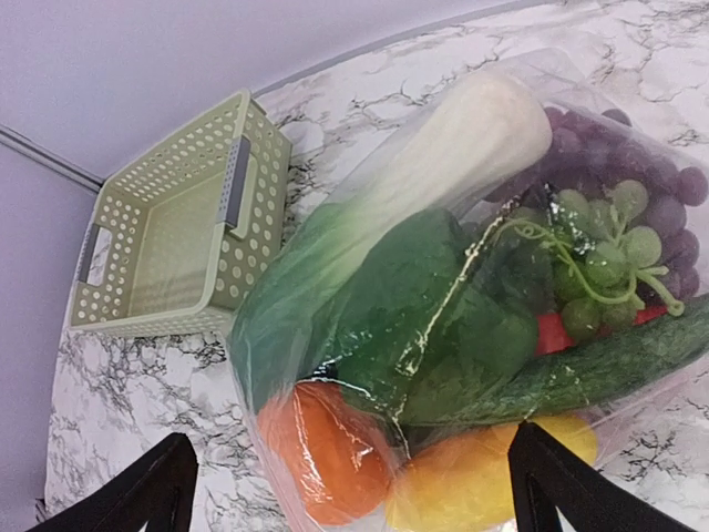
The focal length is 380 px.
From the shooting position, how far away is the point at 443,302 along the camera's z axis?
13.2cm

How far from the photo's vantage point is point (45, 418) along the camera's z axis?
1.878 ft

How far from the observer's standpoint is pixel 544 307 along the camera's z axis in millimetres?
147

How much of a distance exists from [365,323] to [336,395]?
36 mm

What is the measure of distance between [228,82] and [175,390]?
1.329 feet

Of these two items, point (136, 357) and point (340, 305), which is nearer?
point (340, 305)

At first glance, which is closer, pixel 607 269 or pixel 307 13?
pixel 607 269

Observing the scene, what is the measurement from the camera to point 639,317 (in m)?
0.122

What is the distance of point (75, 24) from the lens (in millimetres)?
356

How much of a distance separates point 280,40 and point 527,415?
455 millimetres

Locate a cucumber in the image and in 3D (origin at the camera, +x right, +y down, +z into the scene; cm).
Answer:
[598, 367], at (10.0, 4.1, 12.5)

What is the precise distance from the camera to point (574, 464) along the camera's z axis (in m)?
0.068

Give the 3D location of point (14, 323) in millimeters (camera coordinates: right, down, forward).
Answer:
(-670, 121, 564)

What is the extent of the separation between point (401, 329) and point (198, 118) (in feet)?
1.098

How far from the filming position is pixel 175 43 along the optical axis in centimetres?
40.9

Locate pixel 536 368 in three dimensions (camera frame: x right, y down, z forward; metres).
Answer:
(0.080, 0.044, 0.142)

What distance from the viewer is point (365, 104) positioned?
13.61 inches

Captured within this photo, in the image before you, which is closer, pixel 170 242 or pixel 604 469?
pixel 604 469

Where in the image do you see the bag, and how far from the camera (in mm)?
[349,467], 159 mm
